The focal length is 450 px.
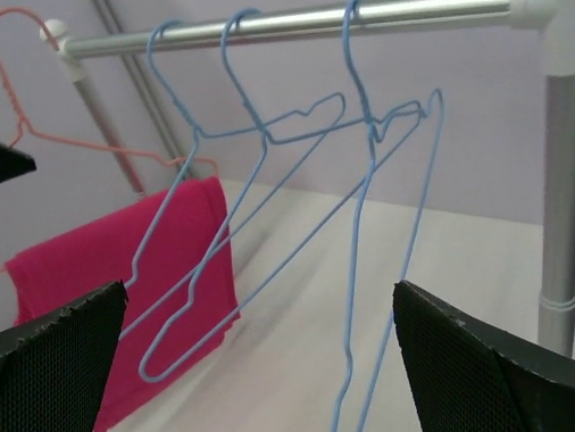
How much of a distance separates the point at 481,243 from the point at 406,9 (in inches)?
21.72

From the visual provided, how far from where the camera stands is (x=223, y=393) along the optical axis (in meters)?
0.626

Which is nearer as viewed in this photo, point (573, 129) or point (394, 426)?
point (573, 129)

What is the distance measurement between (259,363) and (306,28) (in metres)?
0.499

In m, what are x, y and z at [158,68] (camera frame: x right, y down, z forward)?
(-0.276, -0.314, 0.943)

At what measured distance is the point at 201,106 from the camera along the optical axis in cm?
95.0

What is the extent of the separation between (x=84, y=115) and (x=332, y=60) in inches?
20.57

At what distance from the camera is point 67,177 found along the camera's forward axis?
2.911 feet

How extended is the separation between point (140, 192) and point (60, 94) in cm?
40.4

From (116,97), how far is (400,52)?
611 millimetres

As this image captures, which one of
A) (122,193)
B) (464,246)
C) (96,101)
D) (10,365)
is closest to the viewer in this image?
(10,365)

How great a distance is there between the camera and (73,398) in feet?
0.346

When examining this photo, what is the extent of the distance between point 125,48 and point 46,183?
56.9 centimetres

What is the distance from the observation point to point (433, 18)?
0.231 m

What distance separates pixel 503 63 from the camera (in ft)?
1.924

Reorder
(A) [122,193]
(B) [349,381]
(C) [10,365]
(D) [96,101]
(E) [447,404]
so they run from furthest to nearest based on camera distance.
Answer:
(A) [122,193] → (B) [349,381] → (D) [96,101] → (E) [447,404] → (C) [10,365]

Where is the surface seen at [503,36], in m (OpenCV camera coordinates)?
(0.269, -0.222, 0.567)

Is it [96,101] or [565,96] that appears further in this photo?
[96,101]

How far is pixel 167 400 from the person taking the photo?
641 millimetres

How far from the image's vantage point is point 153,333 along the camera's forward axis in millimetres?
534

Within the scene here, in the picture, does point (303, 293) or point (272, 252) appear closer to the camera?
point (303, 293)

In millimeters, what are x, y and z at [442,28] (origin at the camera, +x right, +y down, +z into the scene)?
(80, -96, 234)

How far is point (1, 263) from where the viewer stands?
80.6 centimetres
